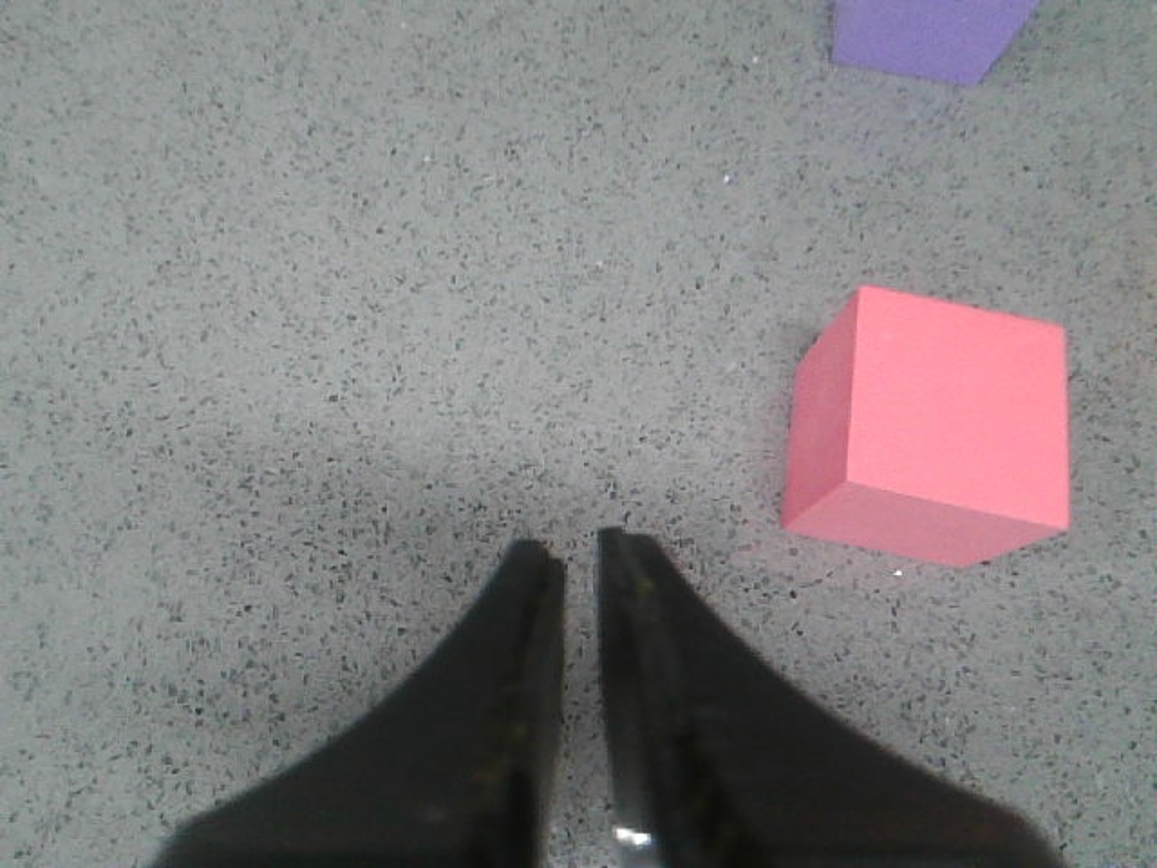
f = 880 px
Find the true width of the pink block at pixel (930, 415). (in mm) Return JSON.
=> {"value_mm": 81}
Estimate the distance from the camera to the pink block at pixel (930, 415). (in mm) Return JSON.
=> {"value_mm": 243}
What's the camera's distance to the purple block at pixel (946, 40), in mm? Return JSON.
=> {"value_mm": 345}
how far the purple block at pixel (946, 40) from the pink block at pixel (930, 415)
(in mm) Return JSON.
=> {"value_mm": 181}
